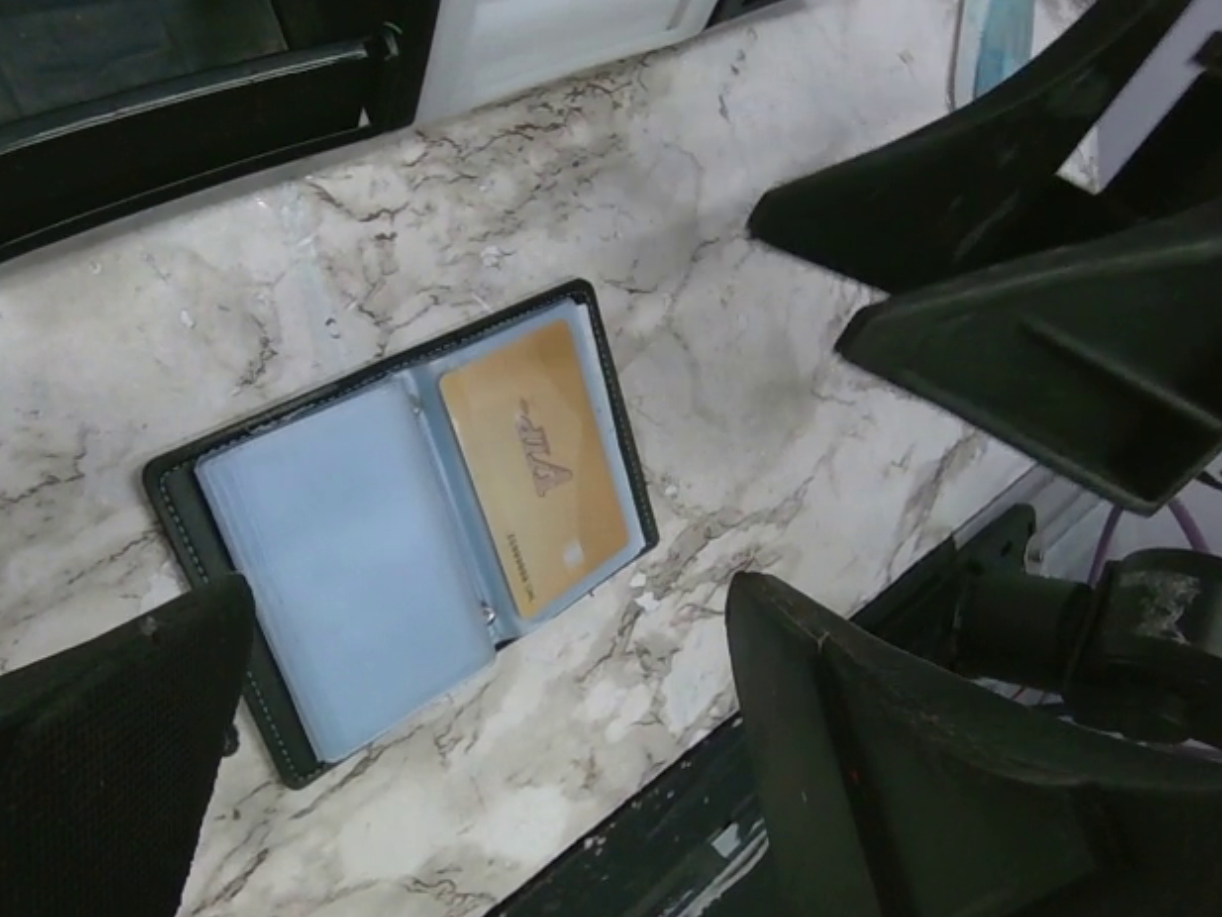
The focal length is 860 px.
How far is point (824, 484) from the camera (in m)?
0.408
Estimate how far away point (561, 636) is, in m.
0.309
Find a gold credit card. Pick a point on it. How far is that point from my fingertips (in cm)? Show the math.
Where the fingertips would meet: at (489, 591), depth: about 14.9 cm
Gold credit card: at (519, 403), depth: about 27.3 cm
Ahead = object depth - fingertip depth = 27.3 - 14.9 = 12.4 cm
Right of the fingertips: about 0.4 cm
Down from the fingertips: about -4.4 cm
Total distance = sqrt(ahead^2 + right^2 + down^2) = sqrt(12.4^2 + 0.4^2 + (-4.4)^2) = 13.2 cm
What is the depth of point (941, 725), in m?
0.081
